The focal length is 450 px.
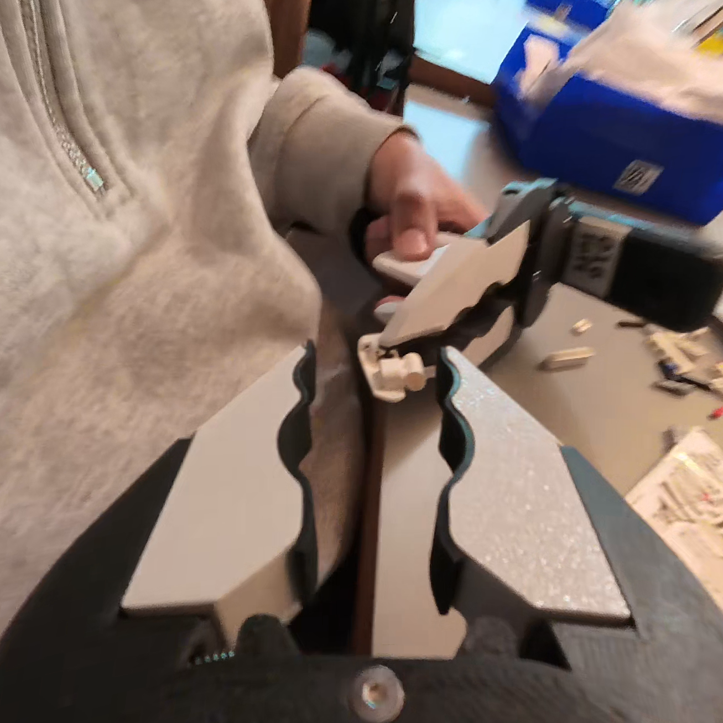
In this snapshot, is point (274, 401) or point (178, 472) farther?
point (274, 401)

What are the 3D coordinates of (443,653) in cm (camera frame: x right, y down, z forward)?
(3.0, 10.6, 15.3)

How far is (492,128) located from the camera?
595 mm

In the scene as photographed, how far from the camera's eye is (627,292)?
0.778ft

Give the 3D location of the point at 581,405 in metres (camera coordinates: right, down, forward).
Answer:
(0.134, 0.028, 0.265)

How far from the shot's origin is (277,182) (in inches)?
11.24

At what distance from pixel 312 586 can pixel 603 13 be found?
209.3cm

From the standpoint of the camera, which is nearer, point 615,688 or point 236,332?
point 615,688

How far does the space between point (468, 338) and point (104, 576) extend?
6.57 inches

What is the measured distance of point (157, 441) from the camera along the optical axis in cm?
14.7

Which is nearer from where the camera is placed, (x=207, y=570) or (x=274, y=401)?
(x=207, y=570)

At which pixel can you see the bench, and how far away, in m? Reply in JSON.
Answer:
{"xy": [594, 402], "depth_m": 0.270}

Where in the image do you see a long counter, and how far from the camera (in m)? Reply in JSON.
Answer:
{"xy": [456, 126], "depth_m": 0.562}

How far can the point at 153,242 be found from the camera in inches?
6.50

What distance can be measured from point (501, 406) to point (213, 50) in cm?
18.4

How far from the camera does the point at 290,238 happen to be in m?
0.310

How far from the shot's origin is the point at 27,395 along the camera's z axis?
127 millimetres

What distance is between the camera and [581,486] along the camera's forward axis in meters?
0.079

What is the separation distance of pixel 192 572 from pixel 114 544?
1.5 cm
